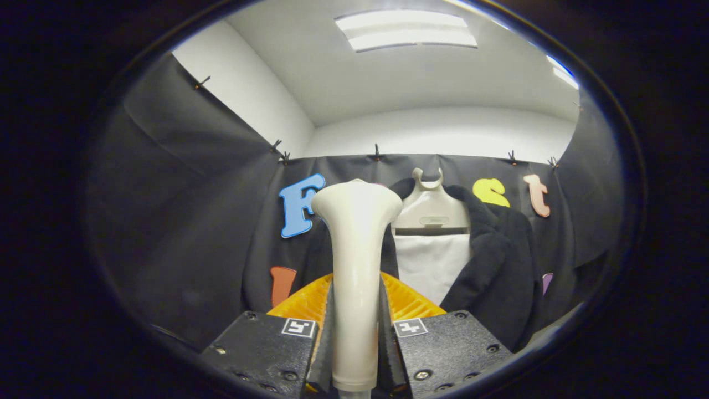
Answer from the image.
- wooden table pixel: Not in this picture.
- pixel column 256, row 198 distance from viewpoint: 0.785 m.
- dark fleece garment (x, y): column 498, row 266
